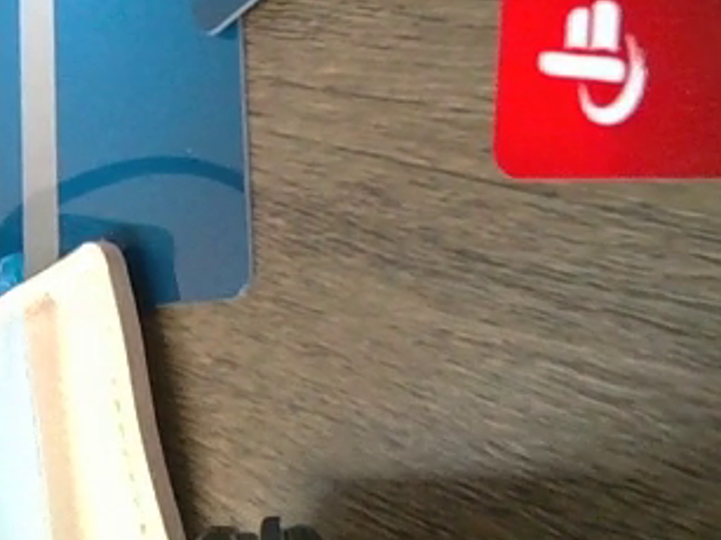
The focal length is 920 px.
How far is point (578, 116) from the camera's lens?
0.267 feet

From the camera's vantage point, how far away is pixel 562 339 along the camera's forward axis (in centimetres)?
8.3

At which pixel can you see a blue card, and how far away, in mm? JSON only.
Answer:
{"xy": [120, 137], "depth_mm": 118}

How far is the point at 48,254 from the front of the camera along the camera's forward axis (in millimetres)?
127

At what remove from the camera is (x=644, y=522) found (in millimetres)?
78

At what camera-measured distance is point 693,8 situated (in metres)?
0.076

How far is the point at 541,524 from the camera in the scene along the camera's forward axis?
0.083m

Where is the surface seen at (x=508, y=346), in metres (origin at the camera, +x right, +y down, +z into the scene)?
(0.013, 0.007, 0.085)

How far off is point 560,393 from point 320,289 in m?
0.028

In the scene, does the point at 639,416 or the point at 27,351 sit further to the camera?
the point at 27,351

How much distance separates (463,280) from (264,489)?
0.112 feet

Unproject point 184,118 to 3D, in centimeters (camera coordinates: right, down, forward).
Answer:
(-2.2, -1.9, 11.1)

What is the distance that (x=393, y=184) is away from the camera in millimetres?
93

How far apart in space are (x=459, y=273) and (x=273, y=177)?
2.6 centimetres

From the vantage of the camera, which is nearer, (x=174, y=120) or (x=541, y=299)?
(x=541, y=299)

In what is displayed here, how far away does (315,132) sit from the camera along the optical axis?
0.099 meters

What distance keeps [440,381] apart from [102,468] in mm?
50

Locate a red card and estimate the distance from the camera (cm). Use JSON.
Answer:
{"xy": [719, 43], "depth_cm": 7.5}
